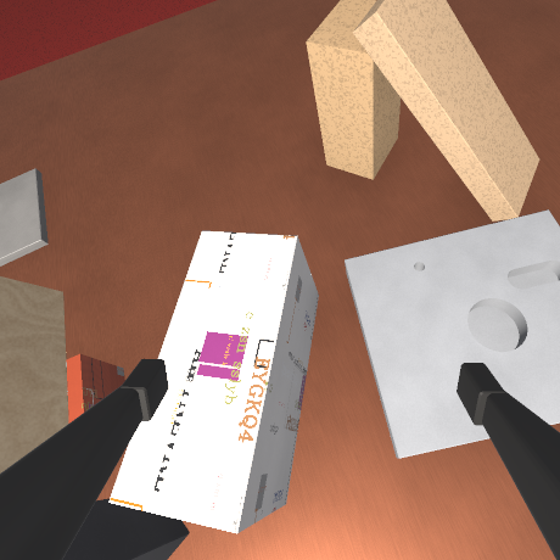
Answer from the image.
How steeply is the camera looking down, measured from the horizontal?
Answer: 62°
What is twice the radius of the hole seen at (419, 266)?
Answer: 7 mm
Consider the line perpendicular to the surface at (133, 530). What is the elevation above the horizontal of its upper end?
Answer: 0°
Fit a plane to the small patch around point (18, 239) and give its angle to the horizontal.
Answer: 0°
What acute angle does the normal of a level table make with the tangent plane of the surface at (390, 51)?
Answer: 0°
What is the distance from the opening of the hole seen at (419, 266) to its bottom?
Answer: 11 mm
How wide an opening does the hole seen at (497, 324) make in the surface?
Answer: 33 mm
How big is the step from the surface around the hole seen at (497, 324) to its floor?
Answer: 14 mm
